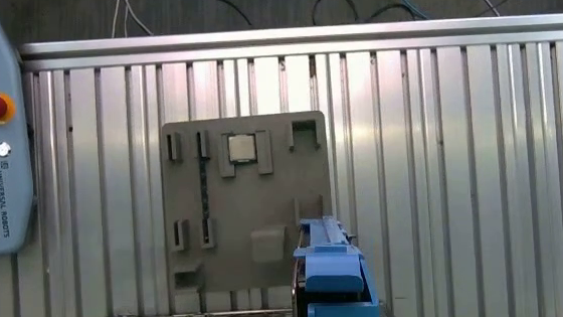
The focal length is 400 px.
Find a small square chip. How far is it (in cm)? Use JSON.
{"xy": [241, 147], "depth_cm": 49.8}
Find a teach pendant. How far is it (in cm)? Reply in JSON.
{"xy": [5, 179], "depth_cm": 47.3}
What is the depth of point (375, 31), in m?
0.52
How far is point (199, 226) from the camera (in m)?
0.49
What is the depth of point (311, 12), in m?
1.37
